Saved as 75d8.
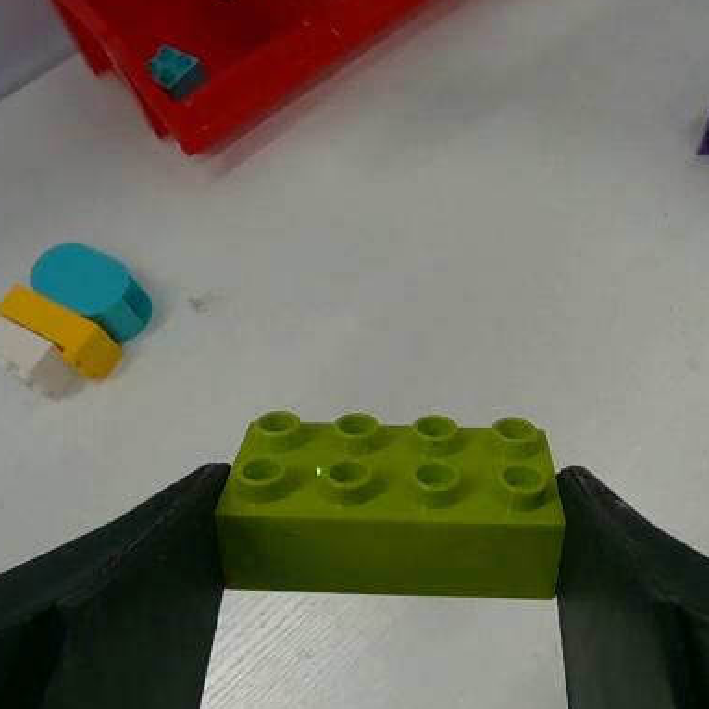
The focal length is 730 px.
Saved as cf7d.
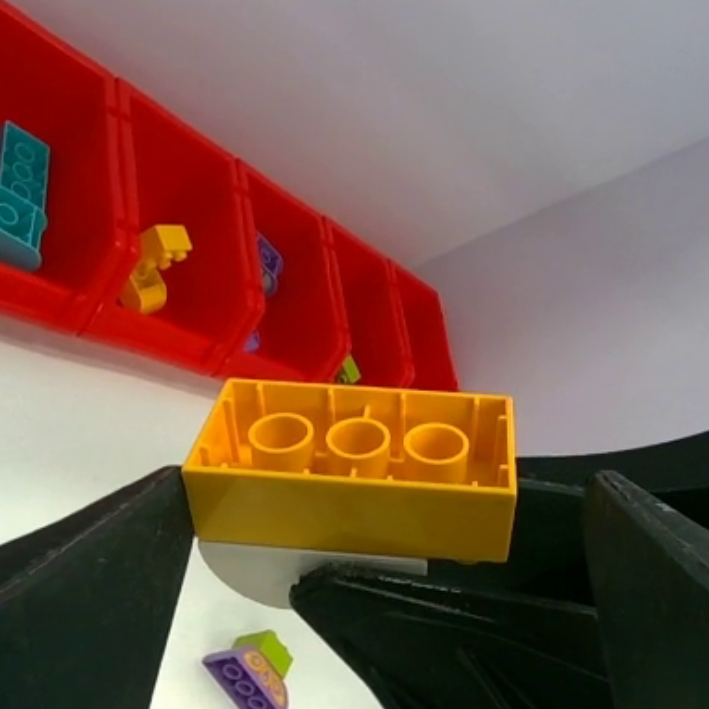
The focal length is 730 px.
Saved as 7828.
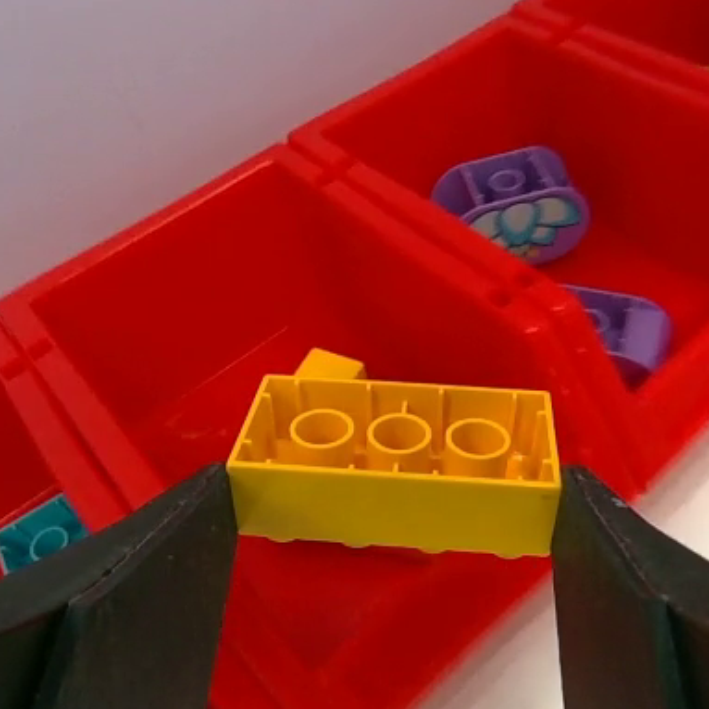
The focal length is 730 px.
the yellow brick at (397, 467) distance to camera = 0.134 m
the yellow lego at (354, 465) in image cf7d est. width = 0.032 m
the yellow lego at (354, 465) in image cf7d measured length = 0.063 m
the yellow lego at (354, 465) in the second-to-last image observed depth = 0.134 m
